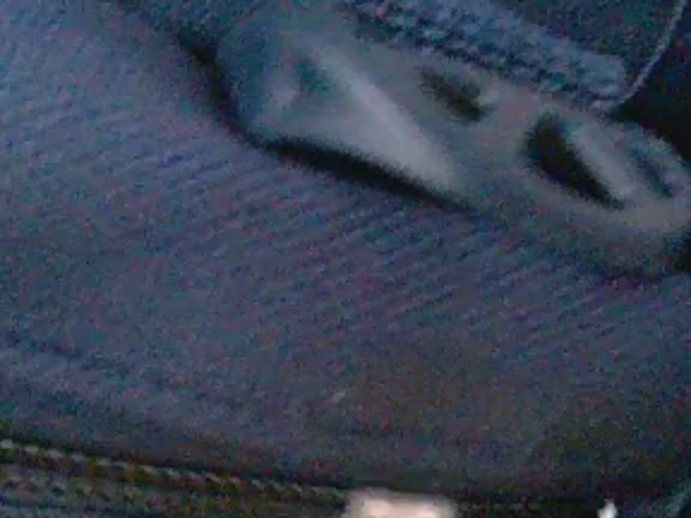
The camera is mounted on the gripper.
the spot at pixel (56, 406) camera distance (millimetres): 69
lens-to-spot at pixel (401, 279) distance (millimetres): 76
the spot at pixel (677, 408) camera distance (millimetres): 83
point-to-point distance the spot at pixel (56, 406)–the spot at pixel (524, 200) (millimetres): 40
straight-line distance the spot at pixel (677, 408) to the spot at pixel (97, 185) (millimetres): 52
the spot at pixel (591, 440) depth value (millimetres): 81
